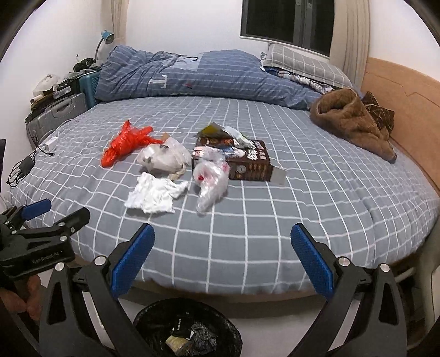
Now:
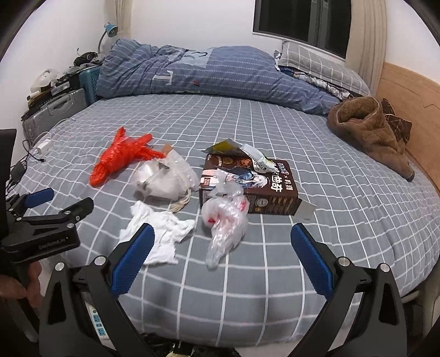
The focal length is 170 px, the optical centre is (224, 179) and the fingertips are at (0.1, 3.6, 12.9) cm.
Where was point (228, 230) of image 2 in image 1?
[212, 182]
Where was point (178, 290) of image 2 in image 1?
[174, 233]
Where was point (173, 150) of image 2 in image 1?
[171, 137]
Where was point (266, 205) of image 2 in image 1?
[245, 171]
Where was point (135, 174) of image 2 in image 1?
[140, 155]
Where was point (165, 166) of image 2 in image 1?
[165, 145]
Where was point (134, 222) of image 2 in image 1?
[140, 185]
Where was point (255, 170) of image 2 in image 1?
[235, 146]
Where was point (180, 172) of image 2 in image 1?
[177, 151]
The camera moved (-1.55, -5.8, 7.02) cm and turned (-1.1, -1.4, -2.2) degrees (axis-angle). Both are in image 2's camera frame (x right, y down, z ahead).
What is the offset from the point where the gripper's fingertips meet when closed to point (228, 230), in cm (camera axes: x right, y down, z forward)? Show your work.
Same point in image 1: (212, 182)
Lens distortion: small
Corrected for the turn = (212, 182) rotated by (1.1, 1.4, 2.2) degrees = (216, 178)
Parallax in y = 178 - 230 = -52 px
Pixels from centre = 178 - 179 = -1 px
Depth = (focal length * move down - pixels from centre * move ahead) / parallax = (170 * (-5.8) - (-1) * 7.02) / (-52) = (-986 - (-7.02)) / (-52) = -978.98 / (-52) = 18.8 cm
Right of the camera ~ 0.5 cm
Down from the camera ~ 5.8 cm
From the fingertips = (right, down, depth) - fingertips = (0.5, 5.8, 18.8) - (0.1, 3.6, 12.9) = (0.4, 2.2, 5.9) cm
Would the fingertips close on that exact spot? no
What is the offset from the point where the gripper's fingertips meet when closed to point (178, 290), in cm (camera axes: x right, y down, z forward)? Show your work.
Same point in image 1: (174, 233)
Lens distortion: too large to triangulate
Estimated depth ~ 15.8 cm
Right of the camera ~ -5.2 cm
Down from the camera ~ 12.8 cm
From the fingertips = (right, down, depth) - fingertips = (-5.2, 12.8, 15.8) - (0.1, 3.6, 12.9) = (-5.3, 9.2, 2.9) cm
Would the fingertips close on that exact spot? no
